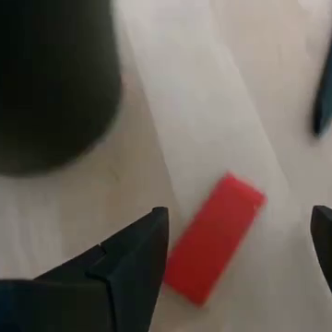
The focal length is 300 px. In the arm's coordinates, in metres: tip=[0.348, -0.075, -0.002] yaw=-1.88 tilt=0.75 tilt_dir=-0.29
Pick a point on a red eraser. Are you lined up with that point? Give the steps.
Red eraser: at (214, 237)
Going straight down, the gripper lands at: (238, 221)
Error right in the image ≈ -0.010 m
Error up in the image ≈ -0.006 m
Image right, in the arm's axes = (cos(yaw), sin(yaw)) = (cos(-1.88), sin(-1.88)) = (-0.304, -0.953)
Image up, in the arm's axes = (-sin(yaw), cos(yaw)) = (0.953, -0.304)
Move = error right × image right + error up × image up = -0.010 × (-0.304, -0.953) + (-0.006) × (0.953, -0.304) = (-0.003, 0.011) m
New position = tip + move = (0.348, -0.075) + (-0.003, 0.011) = (0.345, -0.064) m
Length of the move = √((-0.003)² + 0.011²) = 0.011 m
Lined up (within 0.02 m)? 0.011 < 0.02, so yes
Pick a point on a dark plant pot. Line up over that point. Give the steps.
Dark plant pot: at (6, 83)
Going straight down, the gripper lands at: (238, 221)
Error right in the image ≈ -0.061 m
Error up in the image ≈ 0.024 m
Image right, in the arm's axes = (cos(yaw), sin(yaw)) = (cos(-1.88), sin(-1.88)) = (-0.304, -0.953)
Image up, in the arm's axes = (-sin(yaw), cos(yaw)) = (0.953, -0.304)
Move = error right × image right + error up × image up = -0.061 × (-0.304, -0.953) + 0.024 × (0.953, -0.304) = (0.041, 0.051) m
New position = tip + move = (0.348, -0.075) + (0.041, 0.051) = (0.389, -0.024) m
Length of the move = √(0.041² + 0.051²) = 0.065 m
Lined up before moving (within 0.02 m)? 0.065 ≥ 0.02, so no
